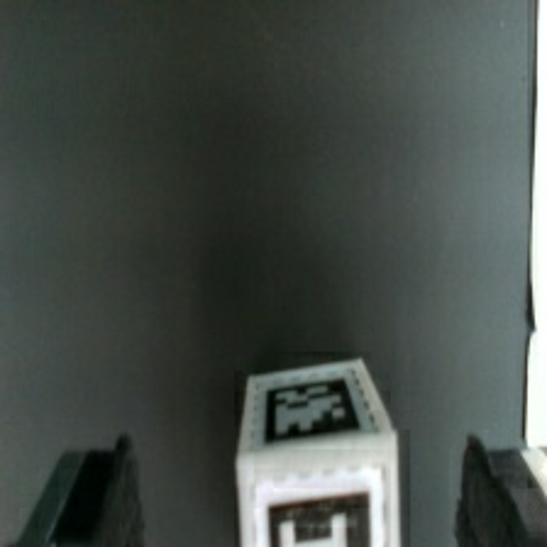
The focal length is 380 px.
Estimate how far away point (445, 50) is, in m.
0.099
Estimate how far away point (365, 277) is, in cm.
10.3
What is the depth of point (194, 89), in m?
0.100
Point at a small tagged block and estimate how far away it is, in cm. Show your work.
Location: (318, 465)
Opposite edges: (237, 456), (395, 452)
Size in pixels = √((395 − 237)² + (456 − 452)²) = 158 px
Actual size ≈ 3.1 cm
Depth = focal length × actual size / size in pixels = 380 × 3.1 / 158 = 7.5 cm
